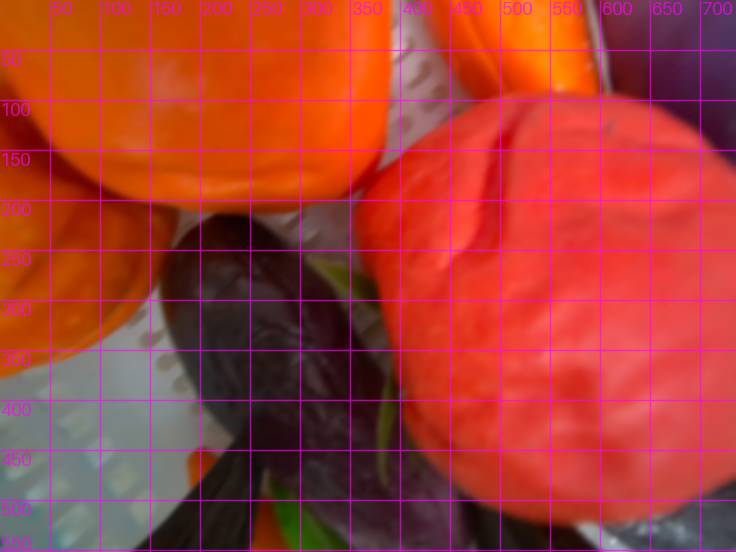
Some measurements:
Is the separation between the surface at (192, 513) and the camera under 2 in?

No

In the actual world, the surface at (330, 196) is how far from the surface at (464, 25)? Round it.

2 in

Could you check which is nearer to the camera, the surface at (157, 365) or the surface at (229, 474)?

The surface at (229, 474)

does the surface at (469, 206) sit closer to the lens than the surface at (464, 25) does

Yes

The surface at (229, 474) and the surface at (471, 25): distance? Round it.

5 in

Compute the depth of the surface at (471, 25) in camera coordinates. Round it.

3 in

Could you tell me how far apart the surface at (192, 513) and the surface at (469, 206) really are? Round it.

3 in

